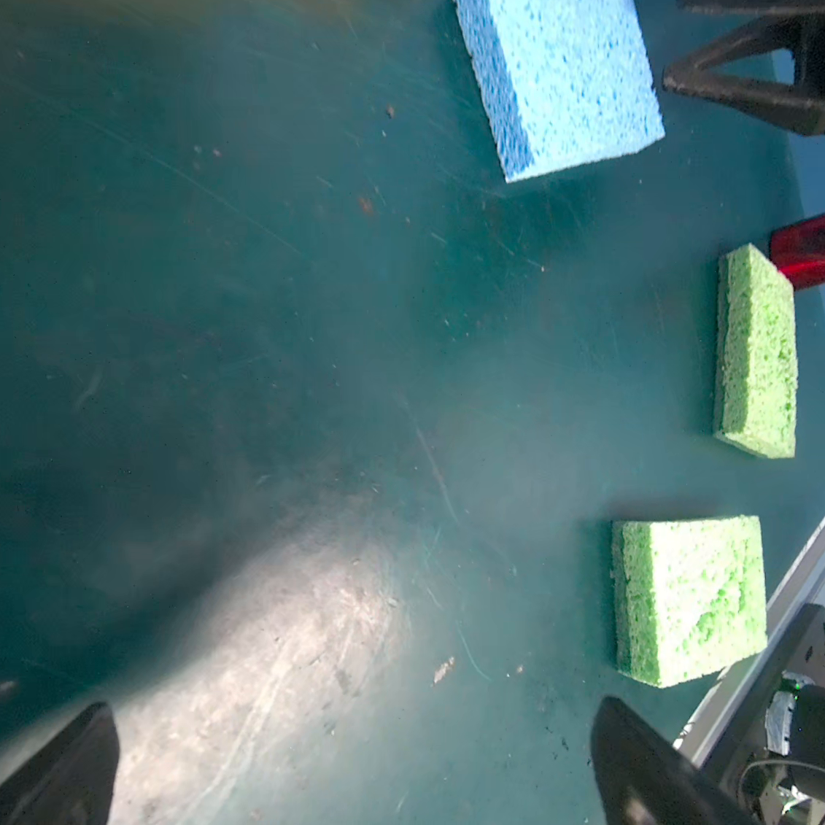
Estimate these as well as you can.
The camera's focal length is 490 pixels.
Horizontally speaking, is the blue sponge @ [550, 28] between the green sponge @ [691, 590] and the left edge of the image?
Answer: yes
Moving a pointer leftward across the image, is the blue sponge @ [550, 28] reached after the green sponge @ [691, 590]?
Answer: yes
